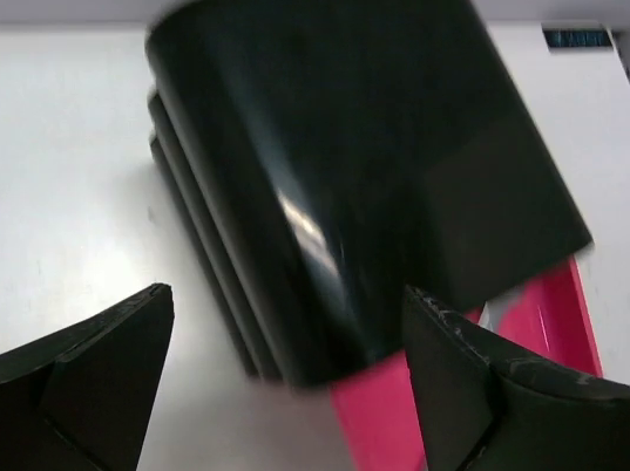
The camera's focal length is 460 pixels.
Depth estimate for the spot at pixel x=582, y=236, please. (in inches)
Around 9.8 inches
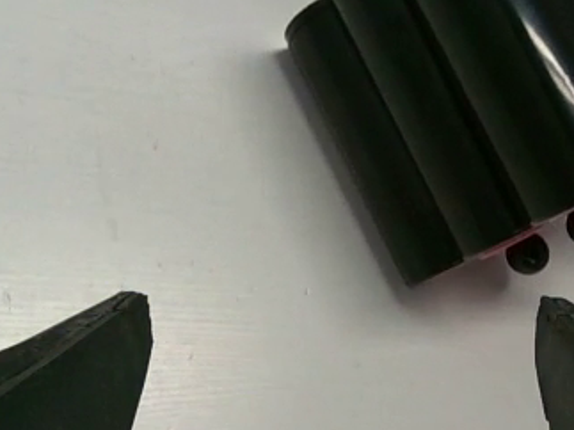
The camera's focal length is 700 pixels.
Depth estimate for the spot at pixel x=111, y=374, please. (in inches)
Around 5.1 inches
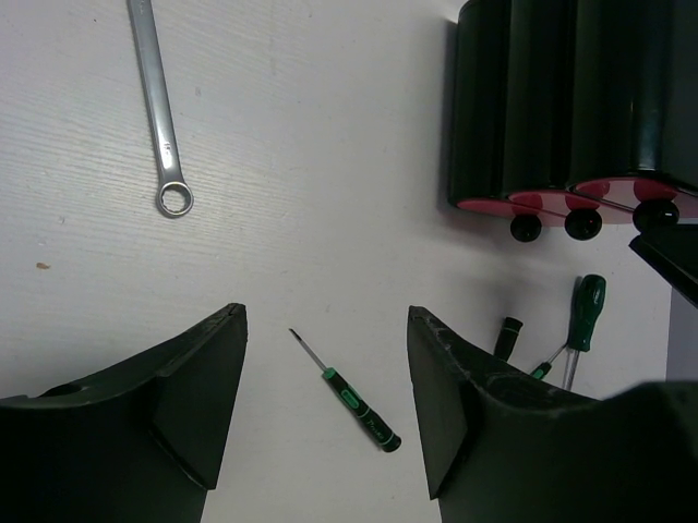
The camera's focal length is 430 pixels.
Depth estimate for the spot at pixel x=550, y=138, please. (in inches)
Around 12.6 inches
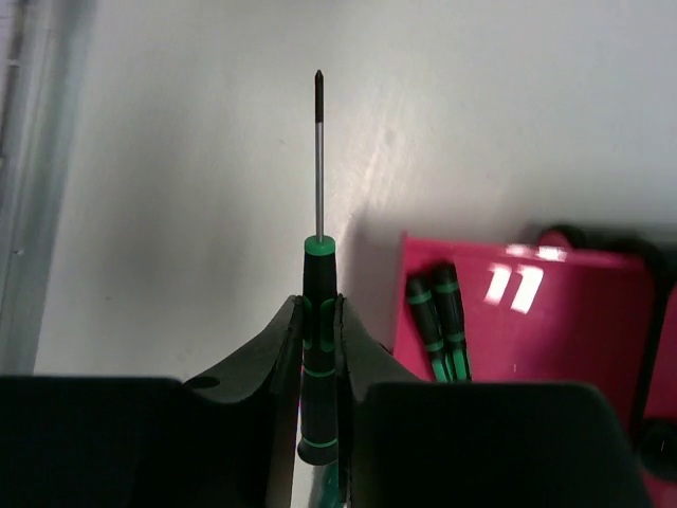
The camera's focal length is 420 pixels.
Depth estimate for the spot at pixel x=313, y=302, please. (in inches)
Around 5.4 inches
